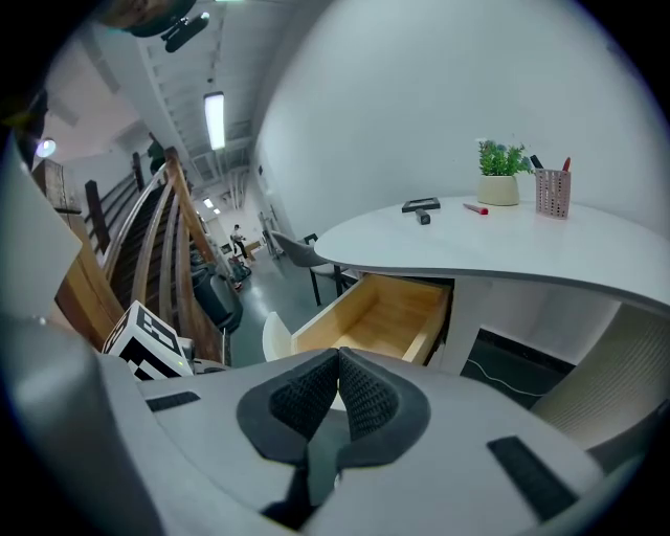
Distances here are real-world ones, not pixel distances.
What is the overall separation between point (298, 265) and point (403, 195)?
77.1cm

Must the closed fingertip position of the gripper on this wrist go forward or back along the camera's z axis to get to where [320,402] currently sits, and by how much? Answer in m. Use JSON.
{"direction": "back", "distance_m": 0.029}

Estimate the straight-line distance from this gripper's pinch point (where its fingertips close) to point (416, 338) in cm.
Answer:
20.1

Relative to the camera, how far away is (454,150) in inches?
18.24

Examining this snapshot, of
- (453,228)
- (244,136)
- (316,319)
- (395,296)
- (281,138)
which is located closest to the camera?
(453,228)

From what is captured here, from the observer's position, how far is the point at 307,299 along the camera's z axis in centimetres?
173.6

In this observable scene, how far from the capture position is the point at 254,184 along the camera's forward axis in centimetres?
338.1

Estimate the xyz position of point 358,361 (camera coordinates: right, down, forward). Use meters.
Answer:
(0.012, 0.054, 0.082)

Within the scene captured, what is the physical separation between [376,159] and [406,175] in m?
0.213

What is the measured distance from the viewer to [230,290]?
1.862 metres

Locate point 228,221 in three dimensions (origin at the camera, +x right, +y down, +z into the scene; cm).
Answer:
(-307.2, -126.2, 392.4)

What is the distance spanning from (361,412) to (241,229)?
5037mm

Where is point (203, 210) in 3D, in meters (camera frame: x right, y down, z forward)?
(-3.696, -1.523, 3.518)

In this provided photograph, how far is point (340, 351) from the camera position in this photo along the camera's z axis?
96 mm

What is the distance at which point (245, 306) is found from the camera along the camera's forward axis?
6.737 ft

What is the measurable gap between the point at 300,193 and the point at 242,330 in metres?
1.702

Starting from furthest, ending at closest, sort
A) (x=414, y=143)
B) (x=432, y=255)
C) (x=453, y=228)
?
(x=414, y=143)
(x=453, y=228)
(x=432, y=255)

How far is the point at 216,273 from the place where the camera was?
1602mm

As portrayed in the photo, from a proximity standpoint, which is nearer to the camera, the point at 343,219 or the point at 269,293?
the point at 343,219

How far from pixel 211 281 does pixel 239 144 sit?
271.7cm

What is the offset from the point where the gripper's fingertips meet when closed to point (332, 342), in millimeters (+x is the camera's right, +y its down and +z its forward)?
(-5, 146, 280)

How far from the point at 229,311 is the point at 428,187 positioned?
2096mm

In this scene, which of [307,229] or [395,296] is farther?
[307,229]

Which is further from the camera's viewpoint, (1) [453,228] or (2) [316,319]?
(2) [316,319]

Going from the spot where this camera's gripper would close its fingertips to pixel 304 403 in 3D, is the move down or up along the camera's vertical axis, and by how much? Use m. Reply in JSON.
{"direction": "down", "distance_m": 0.018}

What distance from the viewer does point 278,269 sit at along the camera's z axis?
3069 mm

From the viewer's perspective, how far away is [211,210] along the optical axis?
364.9cm
